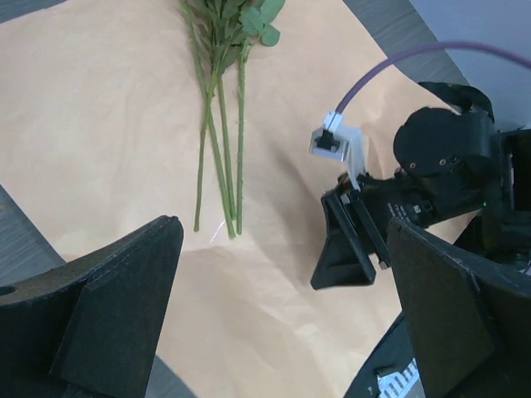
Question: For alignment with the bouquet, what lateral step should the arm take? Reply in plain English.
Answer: About 0.070 meters left.

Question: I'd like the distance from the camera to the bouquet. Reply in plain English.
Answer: Close to 0.433 meters.

